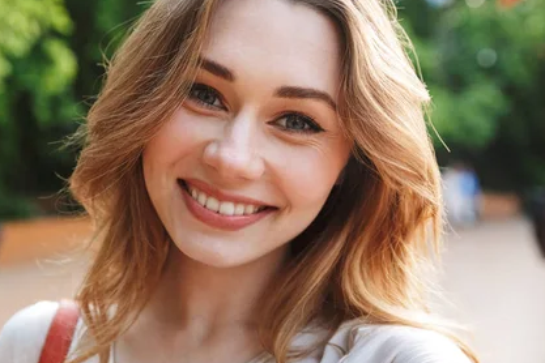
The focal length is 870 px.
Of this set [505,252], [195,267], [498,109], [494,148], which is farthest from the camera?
[494,148]

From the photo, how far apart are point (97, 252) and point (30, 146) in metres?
15.5

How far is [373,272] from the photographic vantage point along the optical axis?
147 centimetres

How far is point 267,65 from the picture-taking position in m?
1.29

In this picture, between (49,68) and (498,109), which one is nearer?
(49,68)

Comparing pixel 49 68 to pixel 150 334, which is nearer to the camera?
pixel 150 334

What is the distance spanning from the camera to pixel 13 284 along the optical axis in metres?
11.1

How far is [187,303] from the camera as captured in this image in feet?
5.09

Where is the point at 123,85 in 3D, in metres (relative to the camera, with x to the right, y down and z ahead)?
(-0.26, -0.17, 1.48)

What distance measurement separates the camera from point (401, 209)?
4.71ft

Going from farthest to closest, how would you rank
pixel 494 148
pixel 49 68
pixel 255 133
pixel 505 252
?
pixel 494 148 → pixel 505 252 → pixel 49 68 → pixel 255 133

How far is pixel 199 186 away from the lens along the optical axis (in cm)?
136

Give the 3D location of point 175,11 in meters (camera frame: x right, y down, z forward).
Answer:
(-0.16, -0.27, 1.39)

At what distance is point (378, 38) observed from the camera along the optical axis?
4.49ft

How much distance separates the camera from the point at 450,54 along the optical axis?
21743 mm

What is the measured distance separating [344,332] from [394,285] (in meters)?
0.16

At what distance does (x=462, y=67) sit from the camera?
21.8 m

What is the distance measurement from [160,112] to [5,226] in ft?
40.3

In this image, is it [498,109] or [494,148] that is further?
[494,148]

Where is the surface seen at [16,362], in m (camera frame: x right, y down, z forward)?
(-0.44, 0.31, 1.48)

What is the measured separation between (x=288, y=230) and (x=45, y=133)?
15286 mm

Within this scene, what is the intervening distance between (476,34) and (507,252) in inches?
293

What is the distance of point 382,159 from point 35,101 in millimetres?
12113
